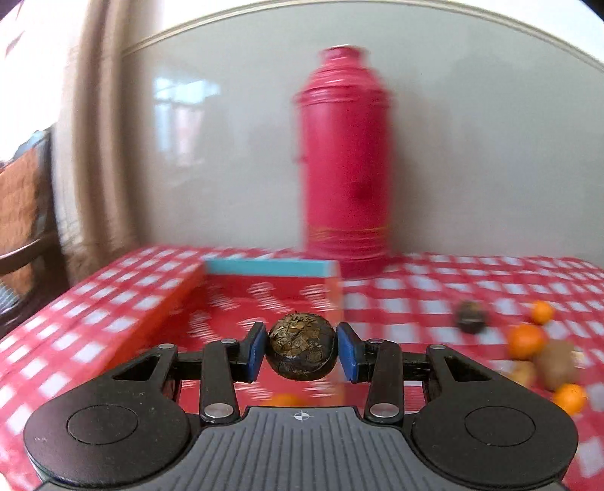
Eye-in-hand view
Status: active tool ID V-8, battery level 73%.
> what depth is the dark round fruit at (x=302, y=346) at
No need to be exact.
About 5 inches from the camera.
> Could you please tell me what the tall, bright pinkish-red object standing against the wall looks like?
A large metal can or canister
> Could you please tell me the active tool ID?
V-8
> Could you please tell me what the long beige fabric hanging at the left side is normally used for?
It is a curtain, normally used to cover a window and block light.
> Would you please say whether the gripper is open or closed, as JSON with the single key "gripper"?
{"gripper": "closed"}
